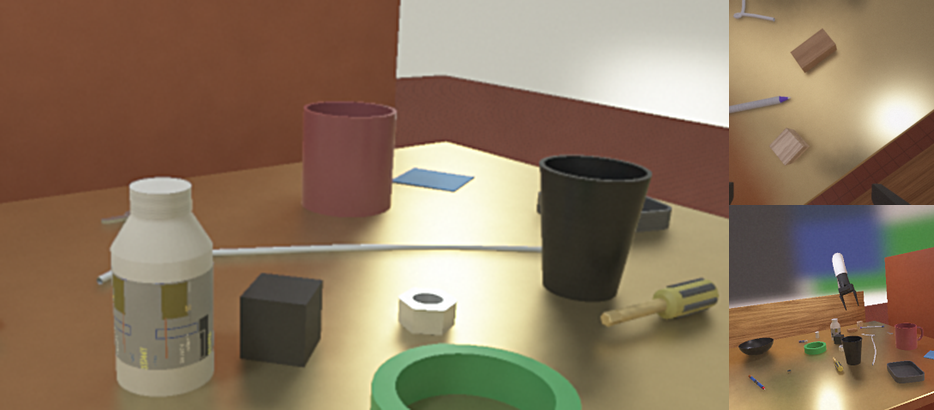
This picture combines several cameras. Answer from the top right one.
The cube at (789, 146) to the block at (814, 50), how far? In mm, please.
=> Best guess: 120 millimeters.
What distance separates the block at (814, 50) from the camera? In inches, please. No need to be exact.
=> Close to 9 inches.
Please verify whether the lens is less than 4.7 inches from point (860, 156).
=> No
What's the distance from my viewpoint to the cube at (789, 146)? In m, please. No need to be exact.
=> 0.19 meters from the camera.
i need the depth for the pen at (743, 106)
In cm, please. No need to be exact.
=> About 23 centimeters from the camera.
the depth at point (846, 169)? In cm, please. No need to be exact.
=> About 21 centimeters.
